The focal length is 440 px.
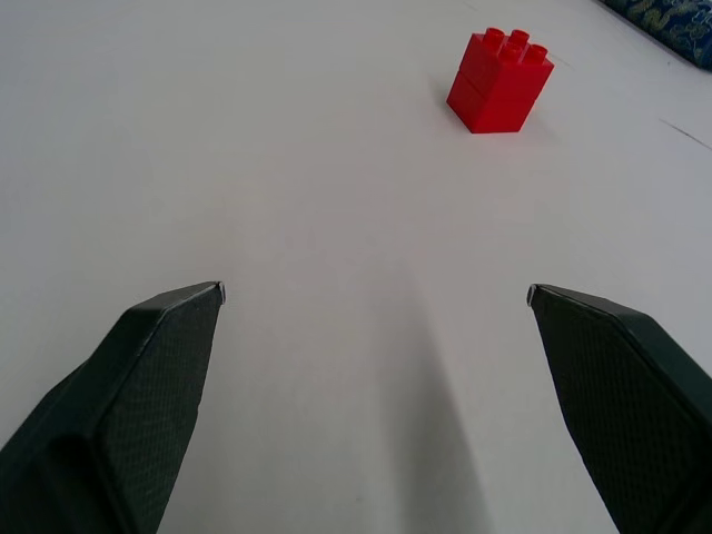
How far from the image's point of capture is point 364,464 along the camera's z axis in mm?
105

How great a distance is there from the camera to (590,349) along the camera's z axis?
3.02 inches

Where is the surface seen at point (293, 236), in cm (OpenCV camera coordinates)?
(-1.9, -1.0, 15.1)

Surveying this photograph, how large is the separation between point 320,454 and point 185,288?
0.050m

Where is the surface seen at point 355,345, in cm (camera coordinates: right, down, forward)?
(0.2, 2.3, 12.7)

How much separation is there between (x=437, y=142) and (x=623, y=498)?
0.558 feet

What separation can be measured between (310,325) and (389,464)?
4.4cm

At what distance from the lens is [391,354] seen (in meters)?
0.127

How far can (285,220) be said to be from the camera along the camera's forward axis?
155mm

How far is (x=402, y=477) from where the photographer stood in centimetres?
10.4

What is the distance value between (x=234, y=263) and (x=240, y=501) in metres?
0.070

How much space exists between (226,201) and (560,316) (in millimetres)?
115

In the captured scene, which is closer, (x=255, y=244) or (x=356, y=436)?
(x=356, y=436)

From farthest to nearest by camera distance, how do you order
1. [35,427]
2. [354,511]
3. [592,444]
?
[354,511] > [592,444] > [35,427]

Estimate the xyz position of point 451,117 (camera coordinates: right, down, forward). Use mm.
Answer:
(54, -78, 228)

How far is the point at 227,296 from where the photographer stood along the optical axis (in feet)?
0.423

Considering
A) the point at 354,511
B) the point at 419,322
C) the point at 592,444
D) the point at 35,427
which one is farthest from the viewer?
the point at 419,322

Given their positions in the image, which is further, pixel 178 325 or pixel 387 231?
pixel 387 231

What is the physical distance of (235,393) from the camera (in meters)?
0.108

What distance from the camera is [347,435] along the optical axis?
0.108m

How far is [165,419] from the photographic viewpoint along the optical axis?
0.070m

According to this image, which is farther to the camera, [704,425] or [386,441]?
[386,441]
